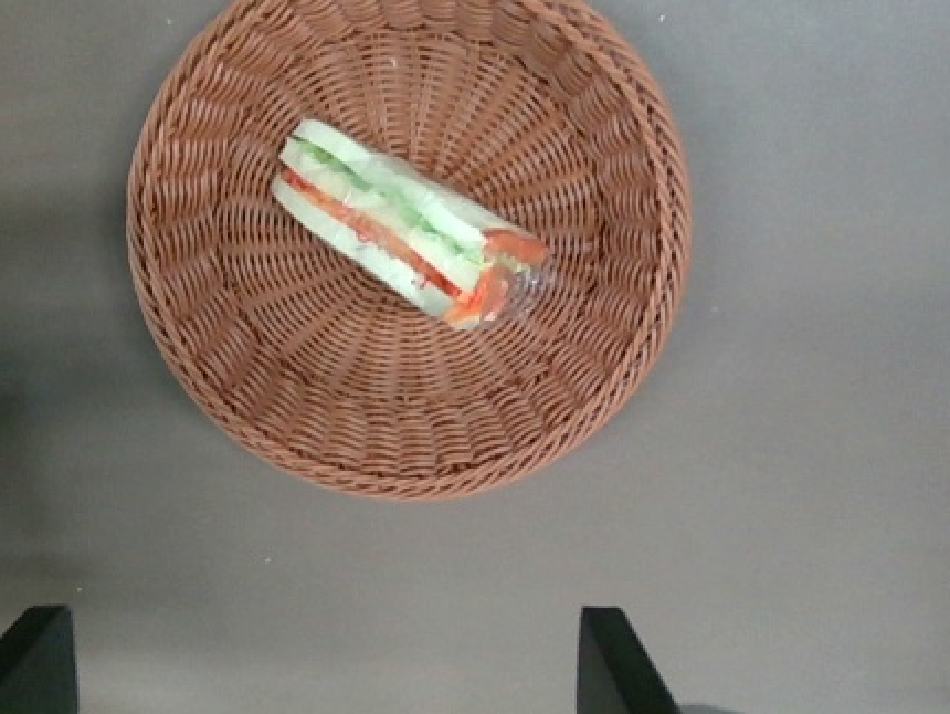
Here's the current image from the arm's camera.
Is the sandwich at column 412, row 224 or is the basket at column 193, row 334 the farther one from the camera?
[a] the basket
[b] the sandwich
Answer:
a
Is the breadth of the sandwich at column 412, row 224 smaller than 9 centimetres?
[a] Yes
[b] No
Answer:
a
